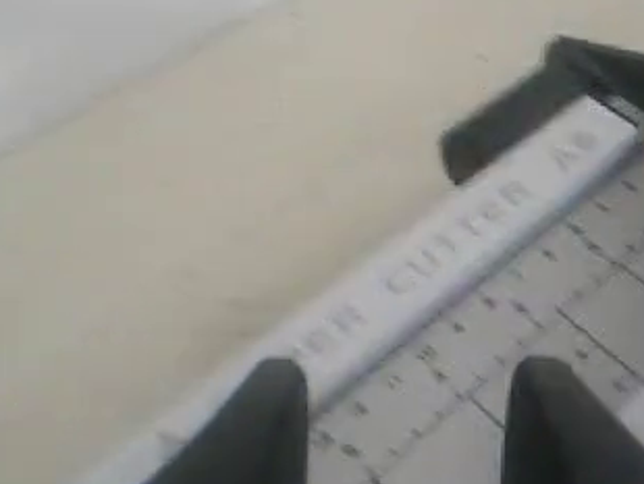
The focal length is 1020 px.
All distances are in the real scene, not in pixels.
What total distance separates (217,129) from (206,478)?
25.3cm

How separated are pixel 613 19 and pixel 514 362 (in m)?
0.168

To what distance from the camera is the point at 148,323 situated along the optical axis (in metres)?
0.289

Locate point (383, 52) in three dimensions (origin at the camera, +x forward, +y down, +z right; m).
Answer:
(0.347, -0.065, 0.021)

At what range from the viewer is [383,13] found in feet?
1.178

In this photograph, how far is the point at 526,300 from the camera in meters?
0.233

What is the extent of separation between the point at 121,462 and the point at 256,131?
143 mm

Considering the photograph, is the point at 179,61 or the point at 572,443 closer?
the point at 572,443

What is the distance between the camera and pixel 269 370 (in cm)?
11.2

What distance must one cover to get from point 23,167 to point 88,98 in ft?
0.105

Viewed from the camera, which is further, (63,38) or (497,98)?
(63,38)

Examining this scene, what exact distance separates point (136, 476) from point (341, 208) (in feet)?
0.387

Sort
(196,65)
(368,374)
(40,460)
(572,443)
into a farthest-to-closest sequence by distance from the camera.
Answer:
1. (196,65)
2. (40,460)
3. (368,374)
4. (572,443)

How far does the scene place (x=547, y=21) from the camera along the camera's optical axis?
347 mm

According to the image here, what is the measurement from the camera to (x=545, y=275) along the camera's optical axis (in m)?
0.237

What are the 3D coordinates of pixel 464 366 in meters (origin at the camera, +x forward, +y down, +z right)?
(0.225, 0.028, 0.031)

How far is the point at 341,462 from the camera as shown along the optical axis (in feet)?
0.705

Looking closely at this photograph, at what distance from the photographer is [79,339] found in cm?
28.8

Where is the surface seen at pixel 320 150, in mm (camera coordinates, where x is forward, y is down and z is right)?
(321, -29, 0)

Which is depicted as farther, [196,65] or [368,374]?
[196,65]

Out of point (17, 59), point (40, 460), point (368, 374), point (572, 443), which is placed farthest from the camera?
point (17, 59)

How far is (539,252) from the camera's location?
0.241 m

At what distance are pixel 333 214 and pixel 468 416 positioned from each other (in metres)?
0.102
